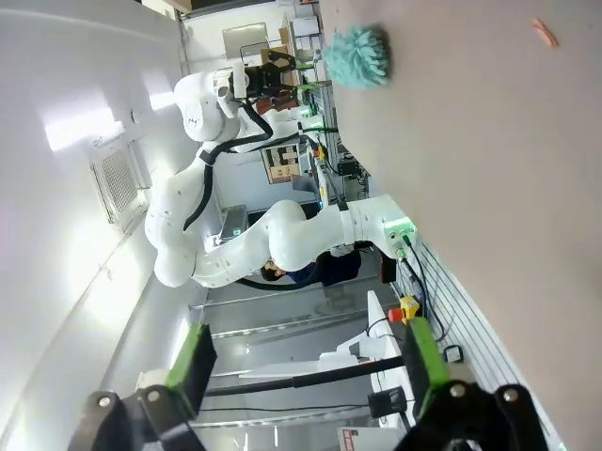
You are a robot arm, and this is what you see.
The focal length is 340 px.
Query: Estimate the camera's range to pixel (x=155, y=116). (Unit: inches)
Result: That's 156.7 in.
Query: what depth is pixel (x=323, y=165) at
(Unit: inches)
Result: Its depth is about 99.1 in.
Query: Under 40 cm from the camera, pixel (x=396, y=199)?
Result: no
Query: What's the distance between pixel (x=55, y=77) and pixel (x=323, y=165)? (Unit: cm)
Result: 228.3 cm or so.
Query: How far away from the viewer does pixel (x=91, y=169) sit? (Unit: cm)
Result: The camera is 247.1 cm from pixel (x=91, y=169).
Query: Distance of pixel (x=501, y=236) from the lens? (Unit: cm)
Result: That's 27.0 cm.
